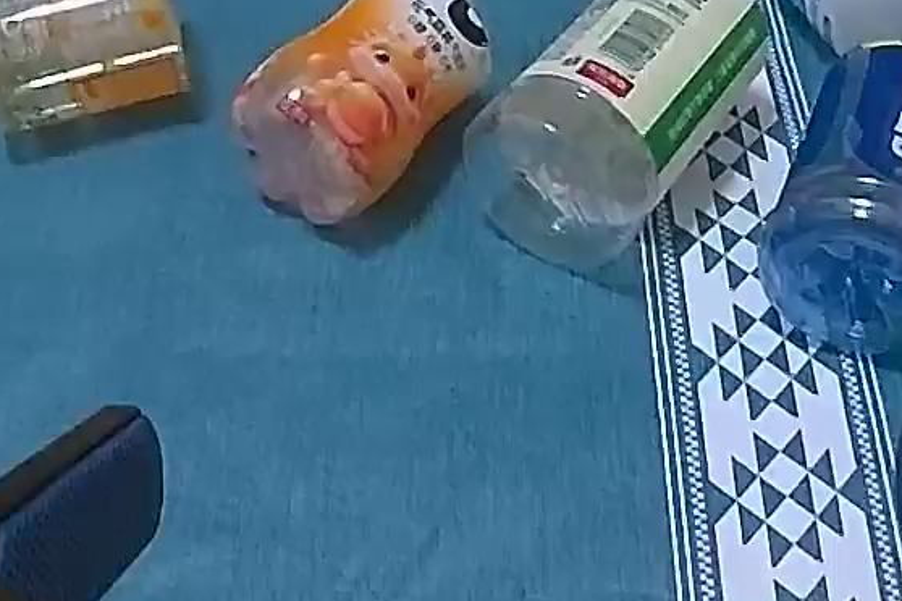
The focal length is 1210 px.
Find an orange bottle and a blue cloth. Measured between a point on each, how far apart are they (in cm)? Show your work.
Orange bottle: at (366, 109), depth ~ 38.5 cm
Blue cloth: at (341, 404), depth ~ 36.2 cm
Difference across the image ~ 9.2 cm
Depth difference = 38.5 - 36.2 = 2.3 cm
Straight-line distance = sqrt(difference across the image**2 + depth difference**2) = sqrt(9.2**2 + 2.3**2) = 9.5 cm
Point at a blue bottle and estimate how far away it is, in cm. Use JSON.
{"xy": [891, 202], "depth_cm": 33.7}
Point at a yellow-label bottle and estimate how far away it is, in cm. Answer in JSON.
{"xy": [78, 57], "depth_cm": 42.2}
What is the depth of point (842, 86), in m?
0.385
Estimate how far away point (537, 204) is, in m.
0.397
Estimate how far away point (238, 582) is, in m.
0.319
